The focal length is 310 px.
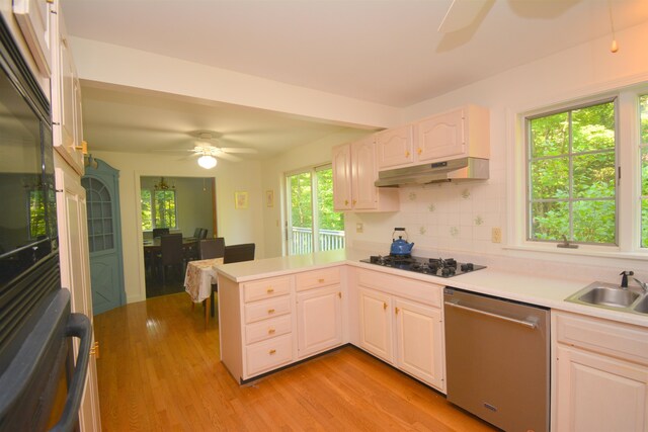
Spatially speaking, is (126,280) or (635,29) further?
(126,280)

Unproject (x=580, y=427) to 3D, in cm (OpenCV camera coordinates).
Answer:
(129, 106, 157)

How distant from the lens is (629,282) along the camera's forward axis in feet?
5.97

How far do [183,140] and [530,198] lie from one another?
3.88 meters

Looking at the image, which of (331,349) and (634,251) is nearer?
(634,251)

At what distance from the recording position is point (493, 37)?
1.86m

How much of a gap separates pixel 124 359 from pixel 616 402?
359 centimetres

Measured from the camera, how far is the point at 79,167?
1409mm

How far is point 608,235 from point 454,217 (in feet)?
3.25

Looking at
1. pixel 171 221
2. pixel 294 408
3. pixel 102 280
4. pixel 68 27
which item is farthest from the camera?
pixel 171 221

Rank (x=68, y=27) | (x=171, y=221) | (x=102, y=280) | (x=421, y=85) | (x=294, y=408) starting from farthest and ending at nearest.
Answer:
(x=171, y=221)
(x=102, y=280)
(x=421, y=85)
(x=294, y=408)
(x=68, y=27)

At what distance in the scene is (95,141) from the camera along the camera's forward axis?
3.99 meters

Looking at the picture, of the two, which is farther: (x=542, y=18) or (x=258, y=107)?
(x=258, y=107)

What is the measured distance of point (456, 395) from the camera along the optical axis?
206 cm

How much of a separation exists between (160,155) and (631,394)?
5.63m

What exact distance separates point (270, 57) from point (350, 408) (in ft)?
7.92

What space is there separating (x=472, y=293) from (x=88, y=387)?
1.98 meters

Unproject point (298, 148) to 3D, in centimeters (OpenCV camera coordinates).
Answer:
(-40, -106, 487)

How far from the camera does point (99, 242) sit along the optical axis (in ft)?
14.6

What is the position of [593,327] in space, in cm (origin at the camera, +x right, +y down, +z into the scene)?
(130, 53, 150)

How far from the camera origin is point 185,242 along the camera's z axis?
20.1 ft

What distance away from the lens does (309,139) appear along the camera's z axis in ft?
14.3

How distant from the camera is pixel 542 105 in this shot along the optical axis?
7.10 ft
